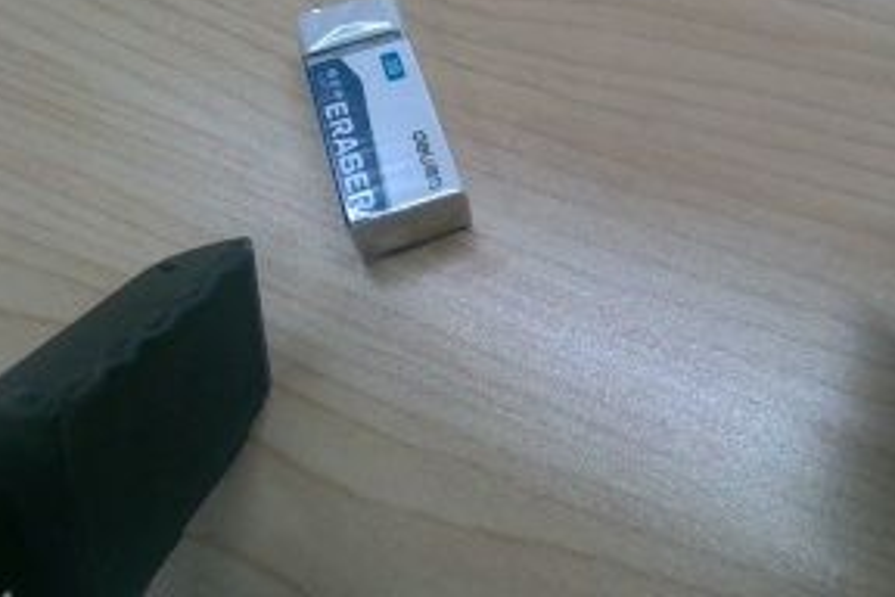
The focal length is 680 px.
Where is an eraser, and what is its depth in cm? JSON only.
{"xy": [386, 144], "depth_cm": 10.2}
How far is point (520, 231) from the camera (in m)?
0.108
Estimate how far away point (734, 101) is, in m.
0.119
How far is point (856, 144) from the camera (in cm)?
11.5
